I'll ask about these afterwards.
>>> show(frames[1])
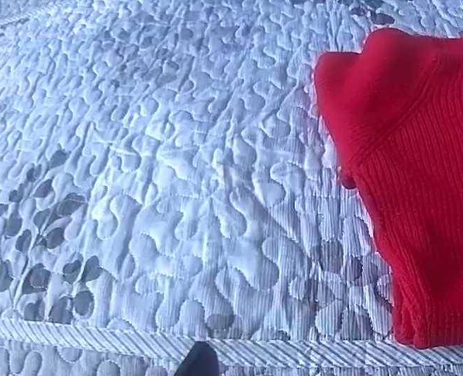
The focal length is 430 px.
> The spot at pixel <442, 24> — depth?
~400 mm.
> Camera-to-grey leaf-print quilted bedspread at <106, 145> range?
~391 mm.
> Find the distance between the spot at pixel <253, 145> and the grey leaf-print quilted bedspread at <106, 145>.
~142 mm.
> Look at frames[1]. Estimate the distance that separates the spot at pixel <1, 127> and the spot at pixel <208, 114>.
~268 mm.
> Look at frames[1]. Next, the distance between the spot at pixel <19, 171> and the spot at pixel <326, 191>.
~301 mm.
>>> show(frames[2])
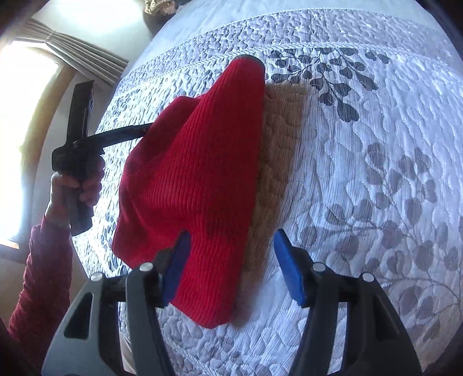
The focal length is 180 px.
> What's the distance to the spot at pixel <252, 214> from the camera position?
~179 mm.
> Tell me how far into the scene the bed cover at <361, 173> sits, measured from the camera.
~130 mm.
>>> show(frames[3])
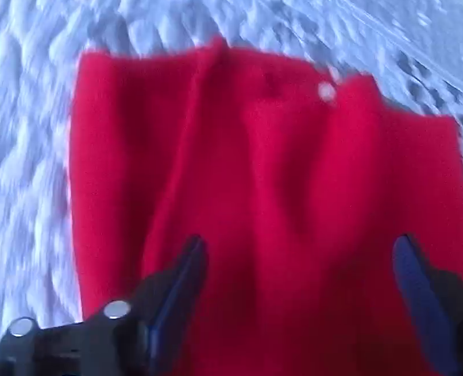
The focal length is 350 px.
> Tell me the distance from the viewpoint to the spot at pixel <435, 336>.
~74 mm.
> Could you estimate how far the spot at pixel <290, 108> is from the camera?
~180 mm.
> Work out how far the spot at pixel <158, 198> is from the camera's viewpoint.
~147 mm.
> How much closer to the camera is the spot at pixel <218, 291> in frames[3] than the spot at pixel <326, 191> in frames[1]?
154 mm.
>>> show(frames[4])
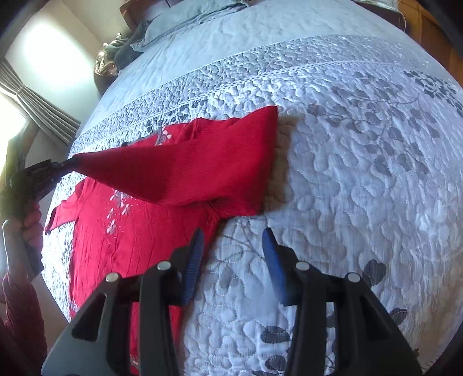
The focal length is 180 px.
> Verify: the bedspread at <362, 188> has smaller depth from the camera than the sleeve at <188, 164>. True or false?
True.
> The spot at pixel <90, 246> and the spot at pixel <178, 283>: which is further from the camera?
The spot at pixel <90, 246>.
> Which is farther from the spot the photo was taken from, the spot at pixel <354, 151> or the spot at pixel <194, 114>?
The spot at pixel <194, 114>.
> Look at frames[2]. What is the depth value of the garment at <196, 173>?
~155 mm.
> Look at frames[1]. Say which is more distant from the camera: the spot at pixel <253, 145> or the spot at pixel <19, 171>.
The spot at pixel <19, 171>.
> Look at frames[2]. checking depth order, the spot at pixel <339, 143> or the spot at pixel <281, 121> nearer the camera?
The spot at pixel <339, 143>.
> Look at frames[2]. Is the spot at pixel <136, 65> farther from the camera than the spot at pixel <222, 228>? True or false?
True.
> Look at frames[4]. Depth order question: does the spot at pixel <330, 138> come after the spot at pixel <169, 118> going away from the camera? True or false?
False.
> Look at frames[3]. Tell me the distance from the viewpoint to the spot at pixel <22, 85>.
~143 mm.
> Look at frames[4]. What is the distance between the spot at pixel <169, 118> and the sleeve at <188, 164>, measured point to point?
~212 mm.
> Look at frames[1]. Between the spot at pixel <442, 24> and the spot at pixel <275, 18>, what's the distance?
~187 mm.
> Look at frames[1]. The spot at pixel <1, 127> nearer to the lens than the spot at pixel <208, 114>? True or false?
False.
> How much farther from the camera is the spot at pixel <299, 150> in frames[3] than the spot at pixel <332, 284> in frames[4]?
107 mm.
